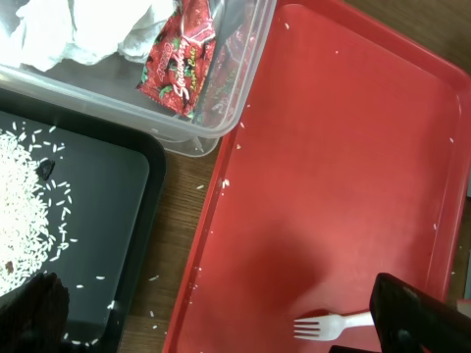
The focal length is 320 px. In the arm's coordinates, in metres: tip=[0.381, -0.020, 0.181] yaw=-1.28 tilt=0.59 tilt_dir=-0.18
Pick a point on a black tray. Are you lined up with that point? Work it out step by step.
Black tray: pixel (113, 165)
Where the gripper would land: (155, 229)
Gap right in the picture ≈ -0.037 m
Gap up in the picture ≈ 0.055 m
Picture right, in the arm's axes = (cos(yaw), sin(yaw)) = (cos(-1.28), sin(-1.28)) = (0.287, -0.958)
Picture up, in the arm's axes = (-sin(yaw), cos(yaw)) = (0.958, 0.287)
Move = gap right × picture right + gap up × picture up = -0.037 × (0.287, -0.958) + 0.055 × (0.958, 0.287) = (0.042, 0.051) m
New position = tip + move = (0.381, -0.020) + (0.042, 0.051) = (0.423, 0.031) m
Length of the move = √(0.042² + 0.051²) = 0.066 m
Lined up (within 0.02 m)? 0.066 ≥ 0.02, so no
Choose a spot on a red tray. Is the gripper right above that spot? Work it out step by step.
Red tray: pixel (335, 211)
Where the gripper would land: (155, 229)
Gap right in the picture ≈ 0.183 m
Gap up in the picture ≈ 0.014 m
Picture right, in the arm's axes = (cos(yaw), sin(yaw)) = (cos(-1.28), sin(-1.28)) = (0.287, -0.958)
Picture up, in the arm's axes = (-sin(yaw), cos(yaw)) = (0.958, 0.287)
Move = gap right × picture right + gap up × picture up = 0.183 × (0.287, -0.958) + 0.014 × (0.958, 0.287) = (0.066, -0.171) m
New position = tip + move = (0.381, -0.020) + (0.066, -0.171) = (0.447, -0.191) m
Length of the move = √(0.066² + (-0.171)²) = 0.183 m
Lined up (within 0.02 m)? 0.183 ≥ 0.02, so no
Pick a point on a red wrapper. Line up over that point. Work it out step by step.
Red wrapper: pixel (181, 54)
Where the gripper would land: (155, 229)
Gap right in the picture ≈ 0.016 m
Gap up in the picture ≈ 0.150 m
Picture right, in the arm's axes = (cos(yaw), sin(yaw)) = (cos(-1.28), sin(-1.28)) = (0.287, -0.958)
Picture up, in the arm's axes = (-sin(yaw), cos(yaw)) = (0.958, 0.287)
Move = gap right × picture right + gap up × picture up = 0.016 × (0.287, -0.958) + 0.150 × (0.958, 0.287) = (0.148, 0.028) m
New position = tip + move = (0.381, -0.020) + (0.148, 0.028) = (0.529, 0.008) m
Length of the move = √(0.148² + 0.028²) = 0.151 m
Already lined up (within 0.02 m)? 0.151 ≥ 0.02, so no
